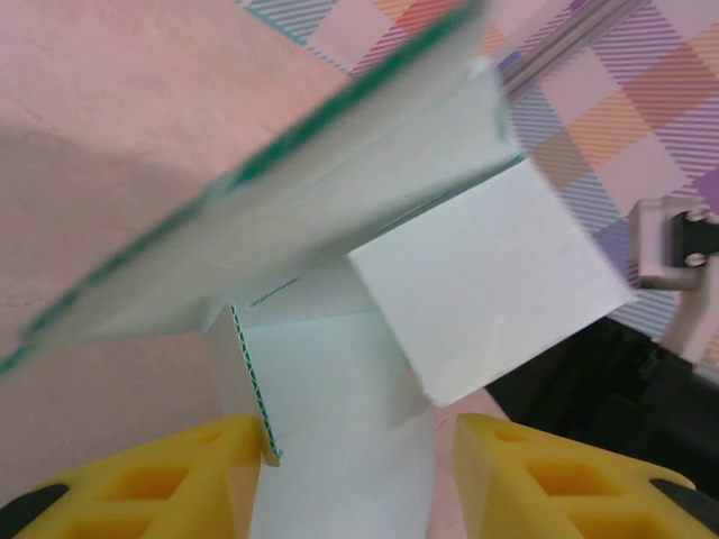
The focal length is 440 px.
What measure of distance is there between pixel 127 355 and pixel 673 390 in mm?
233

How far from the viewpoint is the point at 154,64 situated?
329 millimetres

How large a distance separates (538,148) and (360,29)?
346 mm

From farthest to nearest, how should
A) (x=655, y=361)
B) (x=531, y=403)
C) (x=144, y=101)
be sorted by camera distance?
(x=144, y=101)
(x=531, y=403)
(x=655, y=361)

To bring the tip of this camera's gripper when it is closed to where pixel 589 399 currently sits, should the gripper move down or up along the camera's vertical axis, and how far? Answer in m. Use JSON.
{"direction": "down", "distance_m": 0.020}

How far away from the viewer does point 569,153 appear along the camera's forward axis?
0.68 meters

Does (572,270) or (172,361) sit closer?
(572,270)

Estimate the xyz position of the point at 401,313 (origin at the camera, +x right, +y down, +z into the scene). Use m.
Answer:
(0.009, 0.008, 0.085)

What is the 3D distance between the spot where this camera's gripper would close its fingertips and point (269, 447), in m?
0.02

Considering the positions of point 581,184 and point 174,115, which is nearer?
point 174,115

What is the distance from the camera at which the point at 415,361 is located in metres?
0.08

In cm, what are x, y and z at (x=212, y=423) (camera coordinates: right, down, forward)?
(-2.7, 3.0, 8.5)

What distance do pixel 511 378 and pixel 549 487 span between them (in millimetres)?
140

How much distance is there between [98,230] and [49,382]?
8.4 cm

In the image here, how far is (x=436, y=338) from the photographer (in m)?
0.08

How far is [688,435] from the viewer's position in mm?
171

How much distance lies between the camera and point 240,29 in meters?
0.45

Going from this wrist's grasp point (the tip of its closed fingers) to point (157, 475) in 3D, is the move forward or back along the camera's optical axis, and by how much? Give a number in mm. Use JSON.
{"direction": "back", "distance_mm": 22}

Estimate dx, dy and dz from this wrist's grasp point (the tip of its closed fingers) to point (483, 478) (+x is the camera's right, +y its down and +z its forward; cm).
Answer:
(2.1, 0.0, -1.8)

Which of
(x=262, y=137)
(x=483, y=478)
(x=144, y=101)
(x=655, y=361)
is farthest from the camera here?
(x=262, y=137)

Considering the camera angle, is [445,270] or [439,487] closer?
[445,270]

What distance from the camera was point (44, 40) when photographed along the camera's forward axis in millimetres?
268

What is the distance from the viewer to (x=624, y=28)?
0.65m

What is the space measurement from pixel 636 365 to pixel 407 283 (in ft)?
0.47

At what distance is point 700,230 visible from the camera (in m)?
0.18

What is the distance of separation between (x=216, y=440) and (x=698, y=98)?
74.2 centimetres

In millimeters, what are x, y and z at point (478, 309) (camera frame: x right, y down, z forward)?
(24, 7, 85)
